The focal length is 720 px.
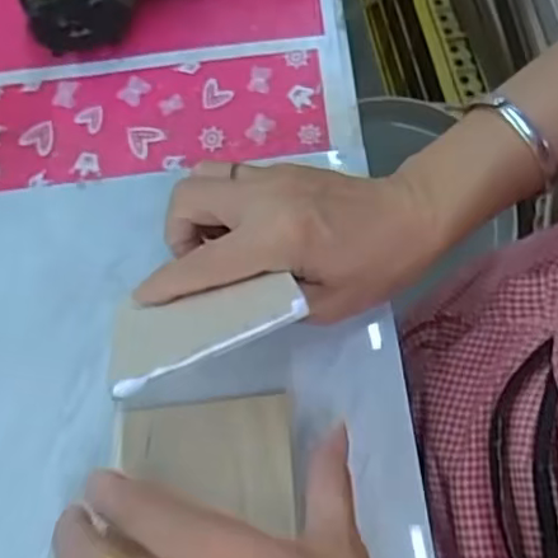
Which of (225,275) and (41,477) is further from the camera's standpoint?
(41,477)

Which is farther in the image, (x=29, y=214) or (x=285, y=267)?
(x=29, y=214)

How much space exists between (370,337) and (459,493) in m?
0.095

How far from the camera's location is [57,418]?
15.92 inches

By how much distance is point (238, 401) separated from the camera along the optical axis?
39.2 cm

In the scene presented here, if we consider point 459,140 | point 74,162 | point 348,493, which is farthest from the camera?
point 74,162

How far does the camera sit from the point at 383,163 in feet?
2.648

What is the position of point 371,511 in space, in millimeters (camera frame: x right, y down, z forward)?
(48, 113, 387)

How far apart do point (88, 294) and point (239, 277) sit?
0.108m

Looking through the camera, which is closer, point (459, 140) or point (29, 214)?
point (459, 140)

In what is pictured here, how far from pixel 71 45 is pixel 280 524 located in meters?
0.304

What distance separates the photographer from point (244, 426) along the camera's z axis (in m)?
0.391

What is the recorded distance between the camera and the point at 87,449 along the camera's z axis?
39.8 cm

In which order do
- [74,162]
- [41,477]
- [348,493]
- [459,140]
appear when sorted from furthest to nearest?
[74,162], [41,477], [459,140], [348,493]

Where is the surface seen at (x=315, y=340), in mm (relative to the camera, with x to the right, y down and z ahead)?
(21, 30, 392)

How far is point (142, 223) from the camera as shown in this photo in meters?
0.420

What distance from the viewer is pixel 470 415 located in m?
0.407

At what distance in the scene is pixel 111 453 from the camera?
39.3 cm

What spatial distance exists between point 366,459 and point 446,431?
55 millimetres

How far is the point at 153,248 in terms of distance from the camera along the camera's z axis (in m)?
0.417

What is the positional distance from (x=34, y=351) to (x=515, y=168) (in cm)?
27.3

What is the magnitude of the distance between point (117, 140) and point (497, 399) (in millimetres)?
268

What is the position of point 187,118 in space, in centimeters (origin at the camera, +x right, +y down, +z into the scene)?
(-5.7, -10.2, 44.6)
